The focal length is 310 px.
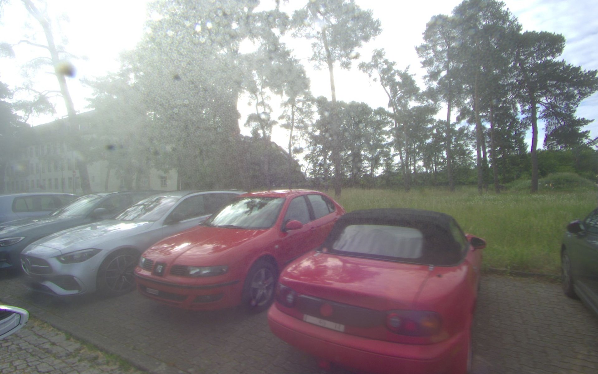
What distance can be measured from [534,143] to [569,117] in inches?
168

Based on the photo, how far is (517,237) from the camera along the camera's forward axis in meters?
6.68

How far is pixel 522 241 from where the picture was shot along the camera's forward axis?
621 centimetres

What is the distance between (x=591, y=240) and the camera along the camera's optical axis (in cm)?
328

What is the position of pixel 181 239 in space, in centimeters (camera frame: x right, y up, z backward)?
(-156, -60, -406)

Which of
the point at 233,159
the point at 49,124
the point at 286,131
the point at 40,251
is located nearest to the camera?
the point at 40,251

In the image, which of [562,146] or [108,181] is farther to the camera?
[108,181]

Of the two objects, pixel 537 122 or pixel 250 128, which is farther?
pixel 537 122

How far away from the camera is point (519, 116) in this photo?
116 ft

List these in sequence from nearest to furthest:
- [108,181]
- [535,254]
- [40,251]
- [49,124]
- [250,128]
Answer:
[40,251] < [535,254] < [250,128] < [49,124] < [108,181]

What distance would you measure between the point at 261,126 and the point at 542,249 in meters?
10.8

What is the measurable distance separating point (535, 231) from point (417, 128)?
161 ft

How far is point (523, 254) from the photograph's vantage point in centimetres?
535

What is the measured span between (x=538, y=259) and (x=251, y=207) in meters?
4.93

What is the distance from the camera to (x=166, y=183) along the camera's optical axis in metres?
65.7

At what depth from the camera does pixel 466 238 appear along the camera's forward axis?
3535mm

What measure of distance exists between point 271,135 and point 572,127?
132 feet

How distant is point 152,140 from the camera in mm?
11530

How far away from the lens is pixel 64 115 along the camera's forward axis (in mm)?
22811

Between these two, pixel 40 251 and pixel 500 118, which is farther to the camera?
pixel 500 118

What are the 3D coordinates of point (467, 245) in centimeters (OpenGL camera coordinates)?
(195, -59, -355)

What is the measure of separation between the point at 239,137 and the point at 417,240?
1263 cm

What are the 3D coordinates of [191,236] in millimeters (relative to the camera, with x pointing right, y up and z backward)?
(-1448, -560, -4107)
